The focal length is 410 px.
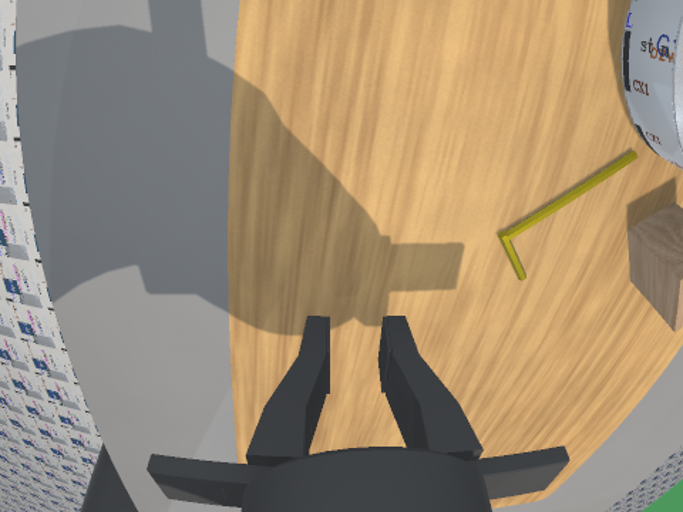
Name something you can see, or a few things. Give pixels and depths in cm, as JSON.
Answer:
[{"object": "hex key", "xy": [554, 208], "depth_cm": 13.8}, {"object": "block", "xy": [678, 265], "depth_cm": 12.1}]

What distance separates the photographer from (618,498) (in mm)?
362

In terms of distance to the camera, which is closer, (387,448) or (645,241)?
(387,448)

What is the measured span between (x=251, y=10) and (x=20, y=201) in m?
1.296

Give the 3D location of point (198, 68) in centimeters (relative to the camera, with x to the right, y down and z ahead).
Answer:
(-4.3, -5.7, 10.9)

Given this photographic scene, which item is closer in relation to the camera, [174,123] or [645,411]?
[174,123]

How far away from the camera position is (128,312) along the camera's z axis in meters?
0.158

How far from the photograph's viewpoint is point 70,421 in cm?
157.9

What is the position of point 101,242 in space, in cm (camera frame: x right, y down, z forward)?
(-9.2, -0.5, 13.9)

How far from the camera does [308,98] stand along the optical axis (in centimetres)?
11.7

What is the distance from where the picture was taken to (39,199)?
0.127 m

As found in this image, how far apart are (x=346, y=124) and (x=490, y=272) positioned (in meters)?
0.082

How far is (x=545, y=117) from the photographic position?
0.402ft

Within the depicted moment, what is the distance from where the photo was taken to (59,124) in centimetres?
11.3

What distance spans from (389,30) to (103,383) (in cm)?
20.7

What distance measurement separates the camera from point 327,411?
0.198 meters

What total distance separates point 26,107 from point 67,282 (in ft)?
0.249

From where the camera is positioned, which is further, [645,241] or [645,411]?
[645,411]
